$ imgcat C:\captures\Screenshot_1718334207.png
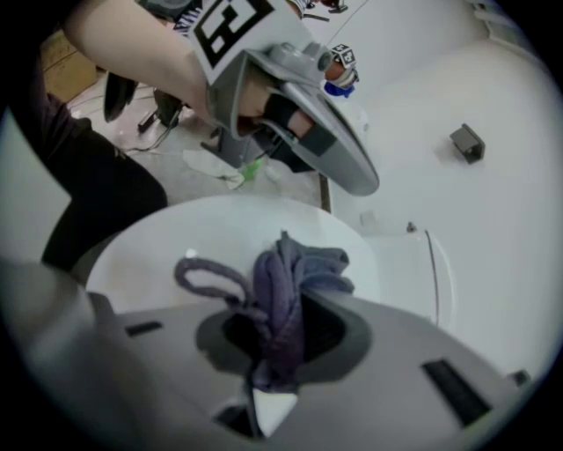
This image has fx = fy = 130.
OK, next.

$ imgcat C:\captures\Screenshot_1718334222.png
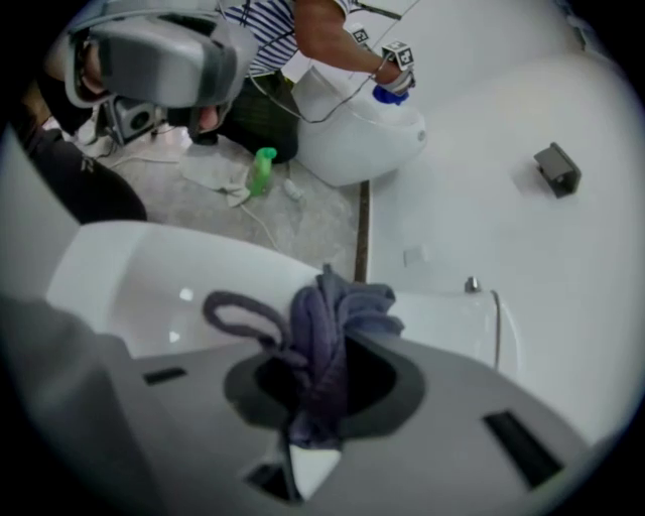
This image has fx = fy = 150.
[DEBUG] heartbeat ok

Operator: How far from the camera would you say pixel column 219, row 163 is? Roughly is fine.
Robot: Looks like 0.50 m.
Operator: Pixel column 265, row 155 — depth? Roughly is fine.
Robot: Maybe 0.42 m.
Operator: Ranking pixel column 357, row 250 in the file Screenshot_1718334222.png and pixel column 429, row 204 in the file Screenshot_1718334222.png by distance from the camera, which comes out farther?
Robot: Pixel column 357, row 250 in the file Screenshot_1718334222.png is the more distant one.
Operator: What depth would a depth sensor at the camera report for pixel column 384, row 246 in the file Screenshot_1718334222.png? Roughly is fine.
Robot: 0.78 m.
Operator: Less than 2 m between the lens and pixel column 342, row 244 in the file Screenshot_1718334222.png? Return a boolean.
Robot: True
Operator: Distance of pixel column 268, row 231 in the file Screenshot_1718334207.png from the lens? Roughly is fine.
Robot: Around 0.14 m.
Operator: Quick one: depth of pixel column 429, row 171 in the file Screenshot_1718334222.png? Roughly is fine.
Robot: It's about 0.72 m away.
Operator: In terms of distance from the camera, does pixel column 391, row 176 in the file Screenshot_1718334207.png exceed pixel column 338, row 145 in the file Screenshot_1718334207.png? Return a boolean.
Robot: True
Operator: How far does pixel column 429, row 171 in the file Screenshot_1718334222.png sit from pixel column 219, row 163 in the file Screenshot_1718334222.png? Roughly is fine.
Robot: It's about 1.08 m.
